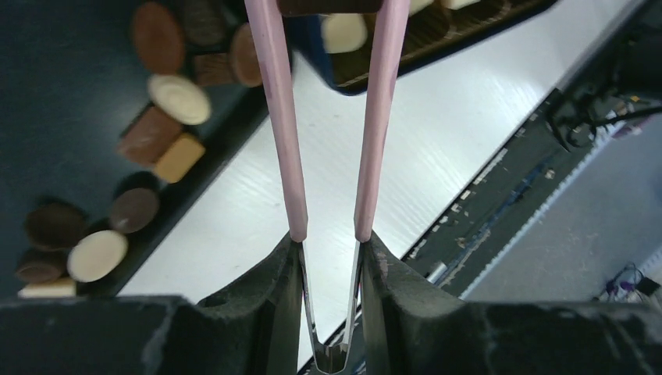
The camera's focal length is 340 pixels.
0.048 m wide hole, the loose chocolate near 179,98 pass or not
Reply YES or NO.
YES
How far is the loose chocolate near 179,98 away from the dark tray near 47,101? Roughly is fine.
0.07 m
